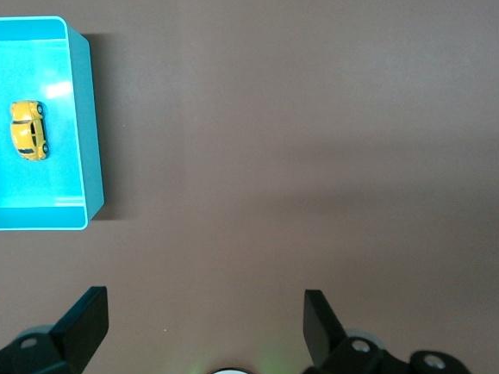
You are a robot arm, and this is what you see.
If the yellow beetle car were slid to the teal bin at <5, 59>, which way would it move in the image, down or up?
up
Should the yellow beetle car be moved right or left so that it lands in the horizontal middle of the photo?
right
